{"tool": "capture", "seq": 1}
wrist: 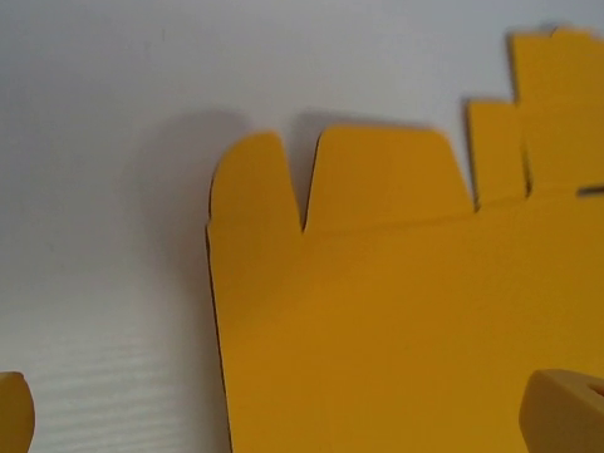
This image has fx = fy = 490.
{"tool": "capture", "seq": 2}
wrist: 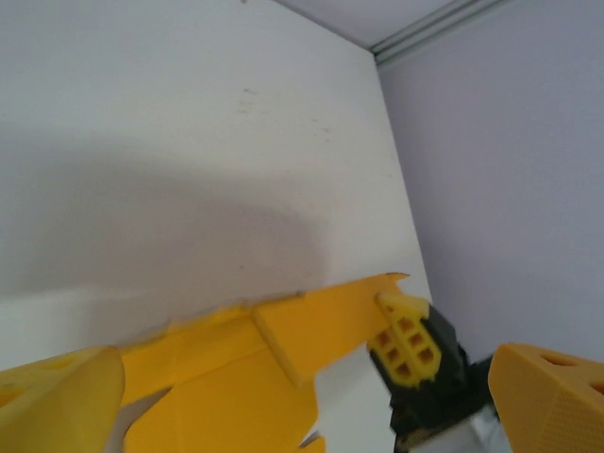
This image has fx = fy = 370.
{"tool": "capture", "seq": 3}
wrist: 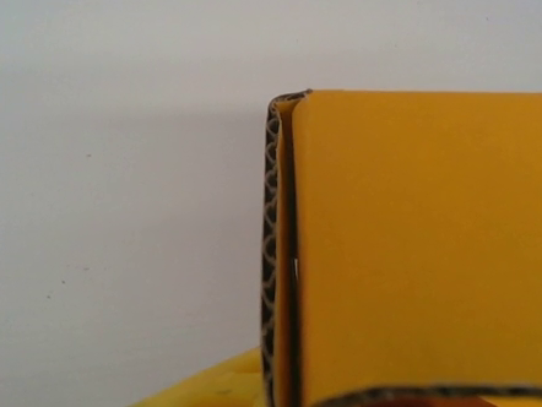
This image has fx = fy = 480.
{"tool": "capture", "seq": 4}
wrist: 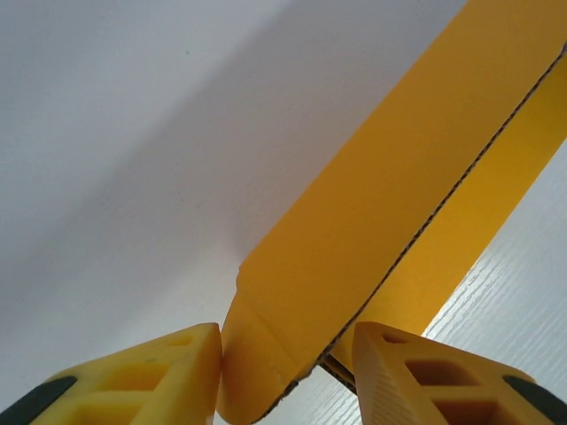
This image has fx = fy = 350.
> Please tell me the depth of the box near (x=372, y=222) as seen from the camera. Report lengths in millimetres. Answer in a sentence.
The box near (x=372, y=222) has a depth from the camera of 77 mm.
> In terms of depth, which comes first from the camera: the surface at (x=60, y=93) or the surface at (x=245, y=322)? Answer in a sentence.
Comparing the surface at (x=60, y=93) with the surface at (x=245, y=322), the nearer to the camera is the surface at (x=245, y=322).
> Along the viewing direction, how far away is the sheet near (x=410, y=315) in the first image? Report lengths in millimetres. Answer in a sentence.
The sheet near (x=410, y=315) in the first image has a depth from the camera of 203 mm.
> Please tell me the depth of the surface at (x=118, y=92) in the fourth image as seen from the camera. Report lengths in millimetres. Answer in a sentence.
The surface at (x=118, y=92) in the fourth image sits 197 mm from the camera.
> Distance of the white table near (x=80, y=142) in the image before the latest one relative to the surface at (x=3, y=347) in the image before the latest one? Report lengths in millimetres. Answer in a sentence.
The straight-line distance between the surface at (x=3, y=347) in the image before the latest one and the white table near (x=80, y=142) in the image before the latest one is 110 mm.
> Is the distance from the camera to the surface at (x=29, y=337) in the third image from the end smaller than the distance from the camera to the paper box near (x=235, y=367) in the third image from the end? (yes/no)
yes
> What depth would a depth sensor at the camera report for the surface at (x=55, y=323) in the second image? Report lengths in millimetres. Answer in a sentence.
The image puts the surface at (x=55, y=323) in the second image at a depth of 224 mm.
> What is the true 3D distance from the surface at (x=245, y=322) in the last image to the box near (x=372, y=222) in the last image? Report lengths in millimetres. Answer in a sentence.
The Euclidean distance from the surface at (x=245, y=322) in the last image to the box near (x=372, y=222) in the last image measures 38 mm.
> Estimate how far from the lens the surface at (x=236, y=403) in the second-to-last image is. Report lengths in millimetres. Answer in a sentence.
The depth of the surface at (x=236, y=403) in the second-to-last image is 71 mm.
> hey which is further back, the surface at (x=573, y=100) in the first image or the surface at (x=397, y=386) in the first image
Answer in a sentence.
Of the surface at (x=573, y=100) in the first image and the surface at (x=397, y=386) in the first image, the more remote from the camera is the surface at (x=573, y=100) in the first image.
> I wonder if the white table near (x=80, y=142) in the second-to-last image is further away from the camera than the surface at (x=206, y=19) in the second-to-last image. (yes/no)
no
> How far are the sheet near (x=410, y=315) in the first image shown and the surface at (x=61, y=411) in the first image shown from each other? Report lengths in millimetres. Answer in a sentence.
From the sheet near (x=410, y=315) in the first image shown to the surface at (x=61, y=411) in the first image shown it is 132 mm.
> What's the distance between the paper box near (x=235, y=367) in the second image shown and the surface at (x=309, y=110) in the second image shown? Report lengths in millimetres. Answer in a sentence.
In the real scene, the paper box near (x=235, y=367) in the second image shown and the surface at (x=309, y=110) in the second image shown are separated by 332 mm, point to point.
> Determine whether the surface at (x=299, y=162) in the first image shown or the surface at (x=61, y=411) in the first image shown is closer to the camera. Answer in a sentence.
Comparing the surface at (x=299, y=162) in the first image shown with the surface at (x=61, y=411) in the first image shown, the nearer to the camera is the surface at (x=61, y=411) in the first image shown.
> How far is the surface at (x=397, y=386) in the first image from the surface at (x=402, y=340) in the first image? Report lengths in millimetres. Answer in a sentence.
The vector from the surface at (x=397, y=386) in the first image to the surface at (x=402, y=340) in the first image has a length of 18 mm.
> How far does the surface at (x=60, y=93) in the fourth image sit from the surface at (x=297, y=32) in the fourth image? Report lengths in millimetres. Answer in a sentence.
As the crow flies, the surface at (x=297, y=32) in the fourth image to the surface at (x=60, y=93) in the fourth image is 142 mm.
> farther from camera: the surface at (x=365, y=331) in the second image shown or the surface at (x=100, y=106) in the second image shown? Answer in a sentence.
For the surface at (x=365, y=331) in the second image shown versus the surface at (x=100, y=106) in the second image shown, the deeper object is the surface at (x=100, y=106) in the second image shown.
